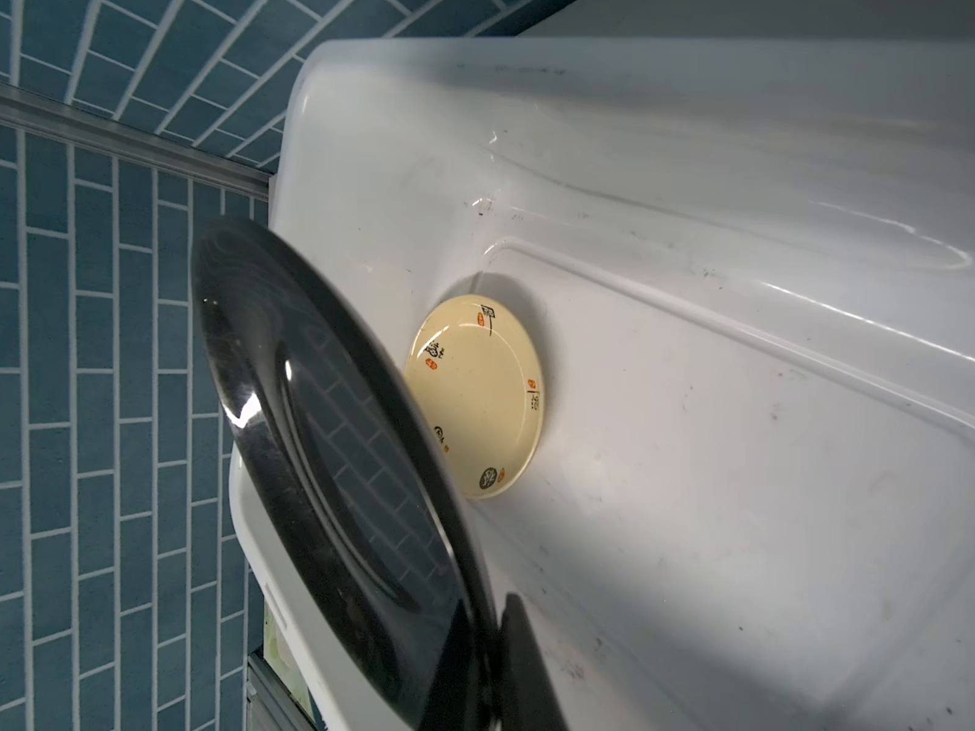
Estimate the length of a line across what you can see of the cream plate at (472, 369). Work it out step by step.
Actual size ≈ 14.2 cm
Edge pixels: (440, 304), (522, 471)
Size in pixels = √((522 - 440)² + (471 - 304)²) = 186 px
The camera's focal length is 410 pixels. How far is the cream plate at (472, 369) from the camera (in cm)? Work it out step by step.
Distance = focal length · actual size / size in pixels = 410 · 14.2 / 186 = 31.3 cm
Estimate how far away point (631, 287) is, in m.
0.259
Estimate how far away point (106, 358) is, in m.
0.539
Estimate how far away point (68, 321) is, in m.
0.511
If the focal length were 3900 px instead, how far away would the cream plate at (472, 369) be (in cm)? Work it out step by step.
Distance = focal length · actual size / size in pixels = 3900 · 14.2 / 186 = 297.7 cm
